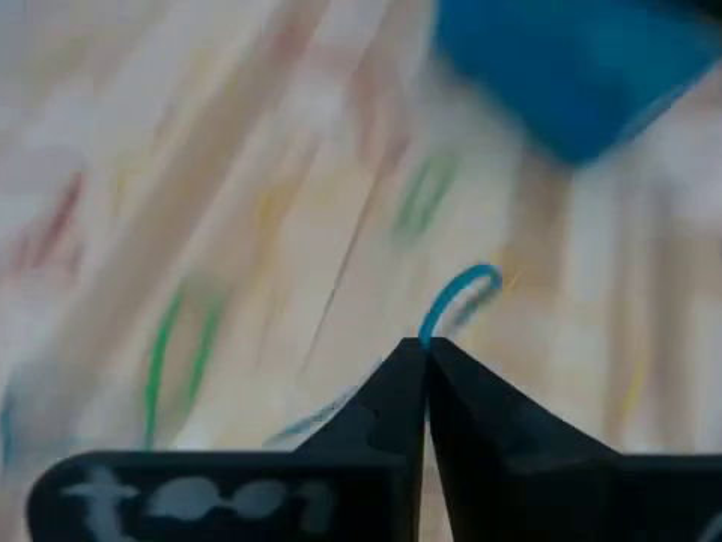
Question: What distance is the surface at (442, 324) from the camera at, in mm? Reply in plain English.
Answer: The camera sees the surface at (442, 324) at a depth of 280mm.

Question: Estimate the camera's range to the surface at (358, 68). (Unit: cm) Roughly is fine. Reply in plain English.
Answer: The surface at (358, 68) lies at roughly 38cm from the camera.

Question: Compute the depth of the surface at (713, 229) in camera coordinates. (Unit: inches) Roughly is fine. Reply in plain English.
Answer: The surface at (713, 229) appears at a camera distance of 13in.

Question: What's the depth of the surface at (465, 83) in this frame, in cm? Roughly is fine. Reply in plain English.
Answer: The range from the camera to the surface at (465, 83) is 38cm.

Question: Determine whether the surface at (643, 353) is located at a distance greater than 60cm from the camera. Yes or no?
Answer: No

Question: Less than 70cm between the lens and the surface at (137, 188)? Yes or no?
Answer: Yes

